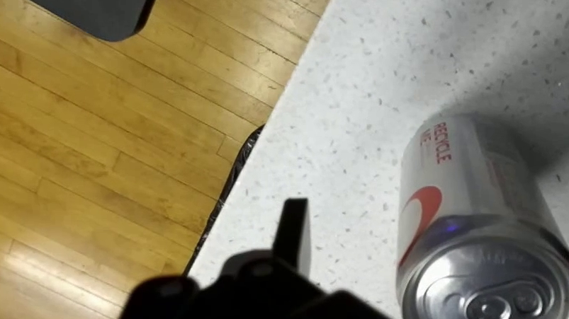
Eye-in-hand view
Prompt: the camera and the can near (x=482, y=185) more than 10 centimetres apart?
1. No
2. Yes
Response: 2

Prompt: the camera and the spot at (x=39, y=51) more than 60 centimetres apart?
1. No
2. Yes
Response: 2

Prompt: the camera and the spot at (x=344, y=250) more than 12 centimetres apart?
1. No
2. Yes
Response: 2

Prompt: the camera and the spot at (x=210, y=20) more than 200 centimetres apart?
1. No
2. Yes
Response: 1

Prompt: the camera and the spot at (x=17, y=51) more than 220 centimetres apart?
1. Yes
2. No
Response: 2

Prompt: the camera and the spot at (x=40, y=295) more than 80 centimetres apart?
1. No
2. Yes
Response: 2

